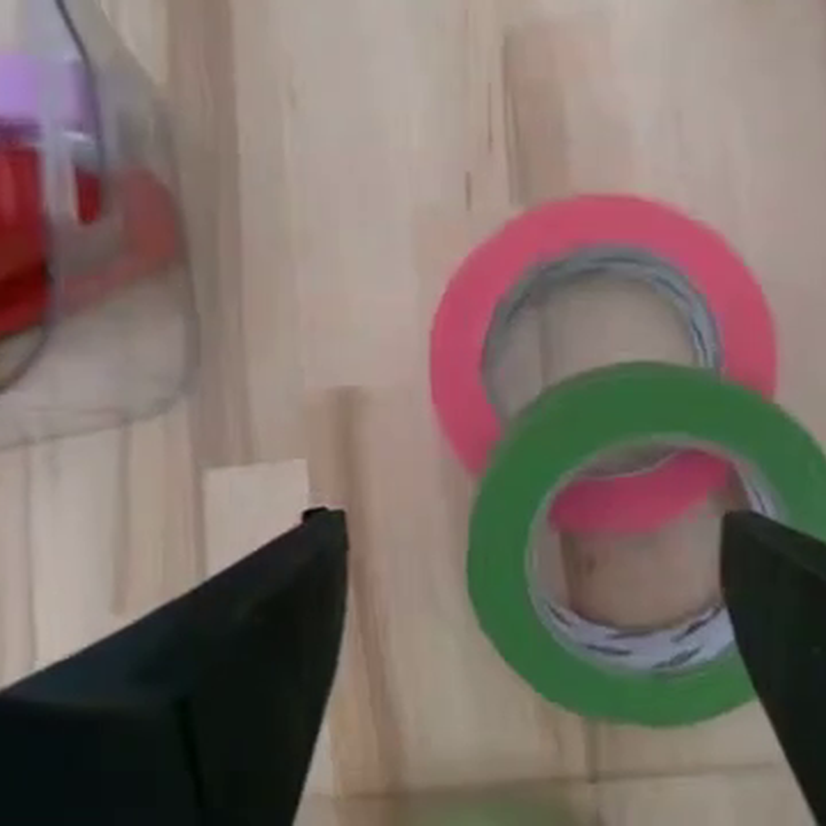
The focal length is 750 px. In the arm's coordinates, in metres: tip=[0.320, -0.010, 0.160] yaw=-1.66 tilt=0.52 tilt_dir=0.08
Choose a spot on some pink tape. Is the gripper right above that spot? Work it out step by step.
Pink tape: at (609, 503)
Spot straight below the gripper: (547, 547)
Error right in the image ≈ 0.021 m
Error up in the image ≈ 0.015 m
Image right, in the arm's axes = (cos(yaw), sin(yaw)) = (cos(-1.66), sin(-1.66)) = (-0.089, -0.996)
Image up, in the arm's axes = (-sin(yaw), cos(yaw)) = (0.996, -0.089)
Move = error right * image right + error up * image up = 0.021 * (-0.089, -0.996) + 0.015 * (0.996, -0.089) = (0.013, -0.022) m
Target = tip + move = (0.320, -0.010) + (0.013, -0.022) = (0.333, -0.032) m
Distance to move = sqrt(0.013^2 + (-0.022)^2) = 0.026 m
Lined up (within 0.02 m)? 0.026 >= 0.02, so no
